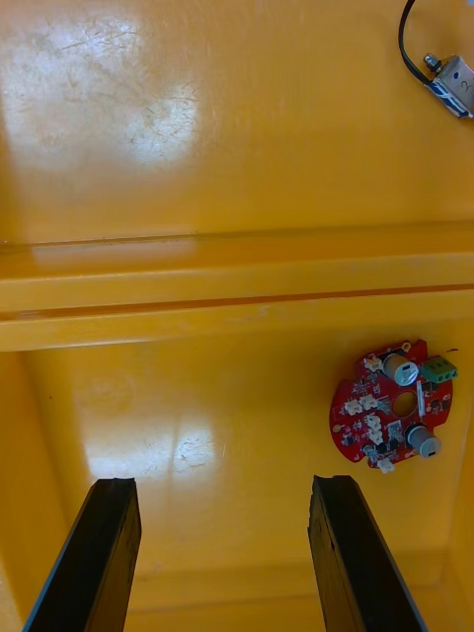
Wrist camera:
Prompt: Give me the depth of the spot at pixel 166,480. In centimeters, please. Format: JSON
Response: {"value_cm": 28.0}

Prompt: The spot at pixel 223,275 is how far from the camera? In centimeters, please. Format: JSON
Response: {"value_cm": 17.1}

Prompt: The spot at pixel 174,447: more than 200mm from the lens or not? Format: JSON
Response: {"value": true}

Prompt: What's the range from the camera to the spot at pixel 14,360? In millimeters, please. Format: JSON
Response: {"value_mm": 236}

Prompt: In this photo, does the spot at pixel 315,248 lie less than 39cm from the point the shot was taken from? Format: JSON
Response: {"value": true}

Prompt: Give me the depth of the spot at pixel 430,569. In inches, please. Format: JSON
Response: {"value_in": 12.6}

